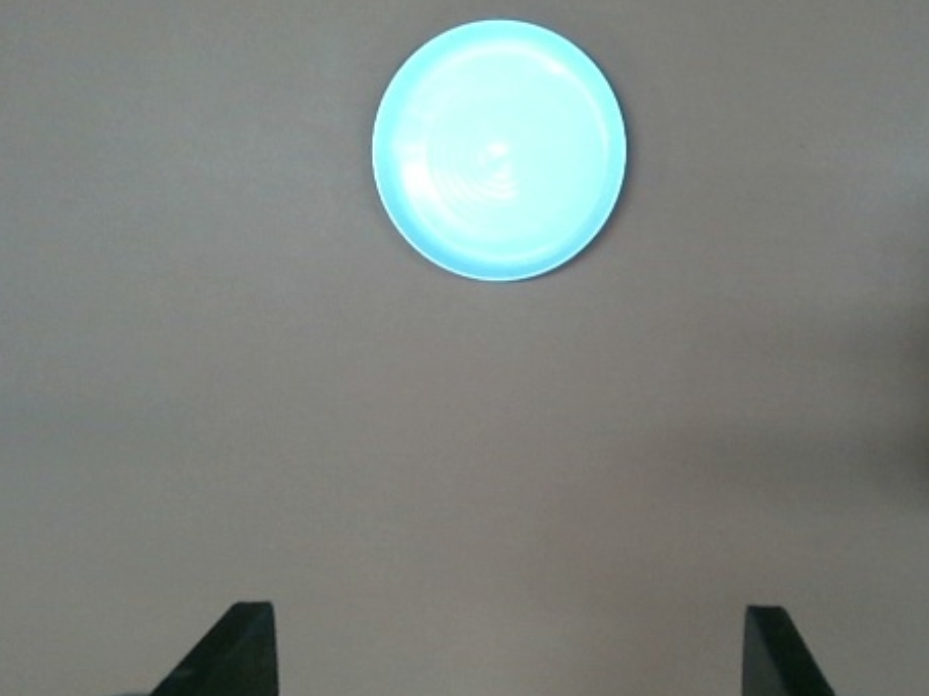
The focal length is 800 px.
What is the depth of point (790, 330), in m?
0.597
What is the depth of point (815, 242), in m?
0.587
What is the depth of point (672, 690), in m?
0.643
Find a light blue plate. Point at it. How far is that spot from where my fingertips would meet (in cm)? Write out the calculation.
Where the fingertips would meet: pixel (509, 650), depth ≈ 16.4 cm
Light blue plate: pixel (500, 127), depth ≈ 58.4 cm
Forward = object depth - fingertip depth = 58.4 - 16.4 = 42.0 cm
Right of the fingertips ≈ -3.3 cm
Down from the fingertips ≈ -22.6 cm
Total distance = √(forward² + right² + down²) = √(42.0² + (-3.3)² + (-22.6)²) = 47.8 cm
